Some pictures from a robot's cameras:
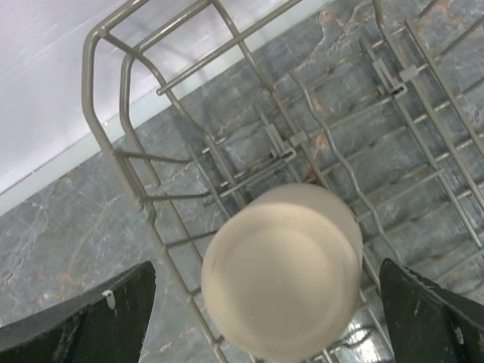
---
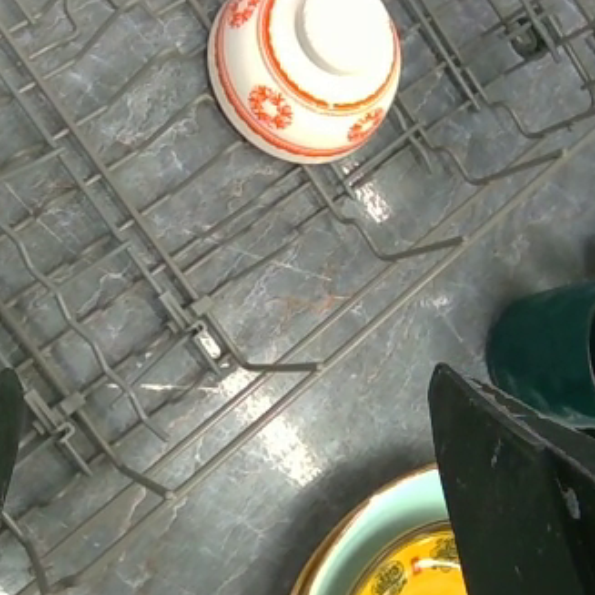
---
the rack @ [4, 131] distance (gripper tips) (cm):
26.6
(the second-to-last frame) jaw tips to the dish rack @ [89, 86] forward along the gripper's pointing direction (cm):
11.0
